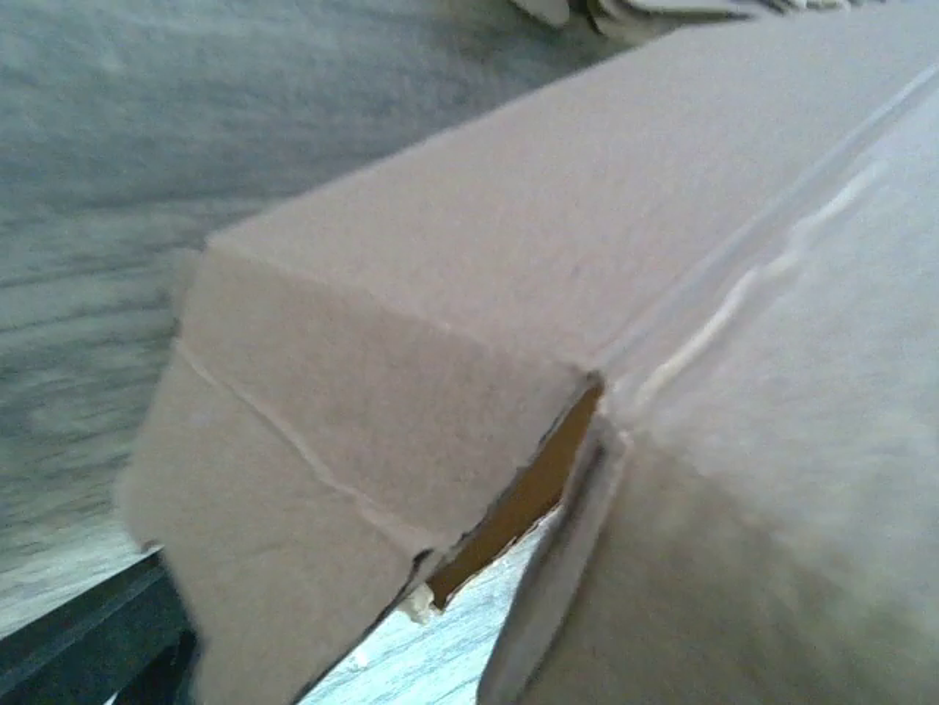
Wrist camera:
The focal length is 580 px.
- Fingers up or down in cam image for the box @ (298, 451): up
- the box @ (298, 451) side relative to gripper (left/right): left
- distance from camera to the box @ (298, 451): 9.0 centimetres
